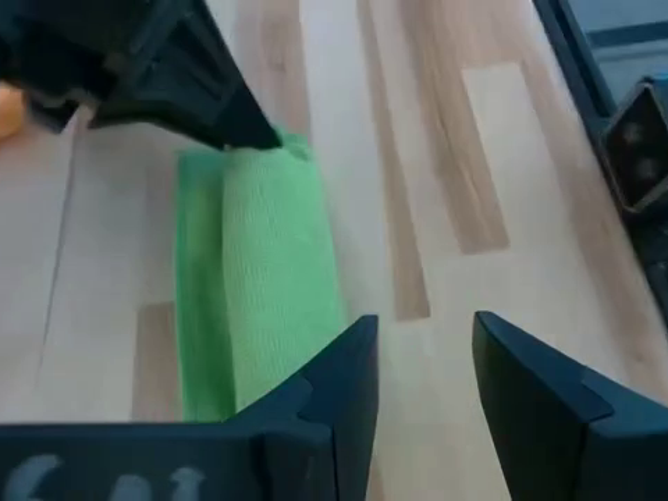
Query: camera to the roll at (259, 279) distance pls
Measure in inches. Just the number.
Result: 7.7
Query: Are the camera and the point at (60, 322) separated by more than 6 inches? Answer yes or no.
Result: Yes.
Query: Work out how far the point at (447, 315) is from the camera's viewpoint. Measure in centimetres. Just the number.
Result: 20.0
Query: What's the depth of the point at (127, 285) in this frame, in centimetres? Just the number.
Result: 22.9
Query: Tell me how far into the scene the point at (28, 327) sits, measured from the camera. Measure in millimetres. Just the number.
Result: 227
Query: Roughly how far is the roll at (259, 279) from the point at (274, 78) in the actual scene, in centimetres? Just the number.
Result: 13.7
